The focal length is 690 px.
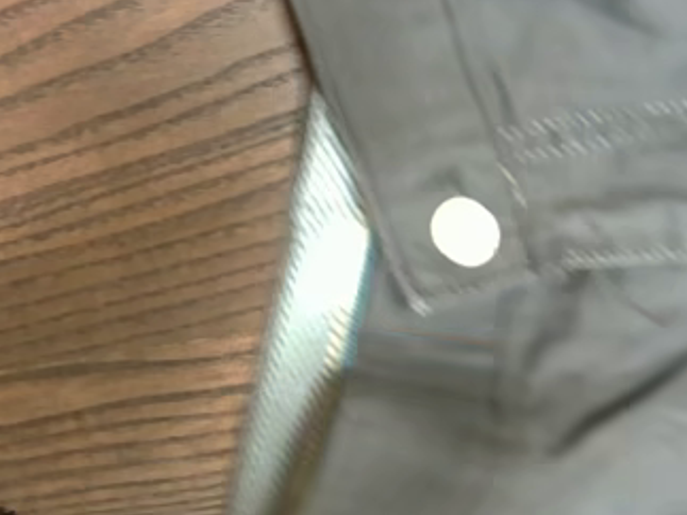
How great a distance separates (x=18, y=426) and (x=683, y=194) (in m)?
0.190

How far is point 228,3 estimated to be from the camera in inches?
6.87

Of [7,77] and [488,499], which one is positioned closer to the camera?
[7,77]

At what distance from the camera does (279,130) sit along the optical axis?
0.179m

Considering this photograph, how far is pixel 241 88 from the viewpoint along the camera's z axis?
0.177 m

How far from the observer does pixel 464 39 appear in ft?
0.587

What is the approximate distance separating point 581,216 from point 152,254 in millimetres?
114

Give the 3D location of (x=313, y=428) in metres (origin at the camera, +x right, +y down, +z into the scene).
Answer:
(-0.008, 0.047, 0.188)

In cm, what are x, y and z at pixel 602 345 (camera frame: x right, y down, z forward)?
(7.3, 2.5, 19.1)

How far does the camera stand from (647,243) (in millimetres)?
188

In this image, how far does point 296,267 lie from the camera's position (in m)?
0.183

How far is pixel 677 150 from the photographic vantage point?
18.6cm

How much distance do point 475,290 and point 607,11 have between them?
79mm

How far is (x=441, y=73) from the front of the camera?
180mm

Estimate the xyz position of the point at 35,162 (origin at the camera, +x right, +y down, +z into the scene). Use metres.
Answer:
(-0.077, -0.023, 0.175)

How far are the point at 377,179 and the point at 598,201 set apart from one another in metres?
0.060

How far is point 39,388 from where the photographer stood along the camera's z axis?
0.596ft

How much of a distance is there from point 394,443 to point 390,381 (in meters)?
0.018

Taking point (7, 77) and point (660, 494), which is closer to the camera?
point (7, 77)

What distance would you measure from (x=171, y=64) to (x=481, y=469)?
136 mm
